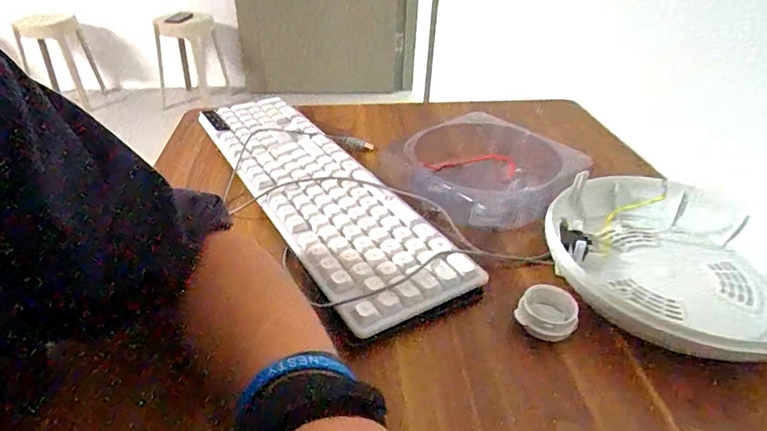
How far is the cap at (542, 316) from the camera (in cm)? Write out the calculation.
Edge pixels: (513, 312), (579, 312)
True size: about 5.0 cm
Size in pixels = 579 - 513 = 66 px
Focal length: about 470 px
Depth = focal length * true size / size in pixels = 470 * 5.0 / 66 = 35.6 cm
